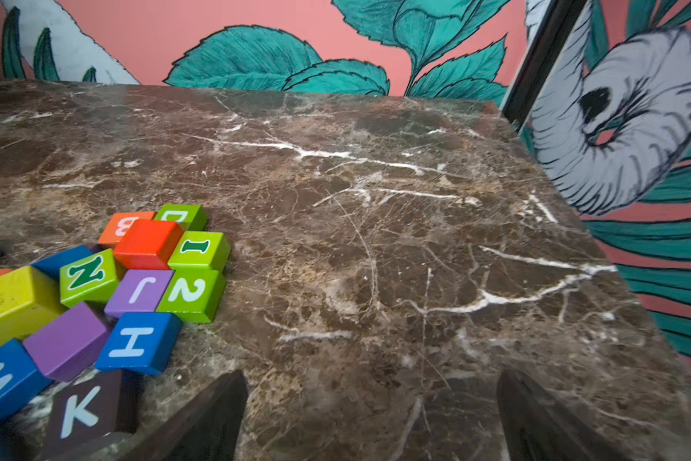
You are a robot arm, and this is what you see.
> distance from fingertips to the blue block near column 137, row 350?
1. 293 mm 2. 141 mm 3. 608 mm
2.
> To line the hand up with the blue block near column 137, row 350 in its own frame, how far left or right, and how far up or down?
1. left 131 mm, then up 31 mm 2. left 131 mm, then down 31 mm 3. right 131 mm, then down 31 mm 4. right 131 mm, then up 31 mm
2.
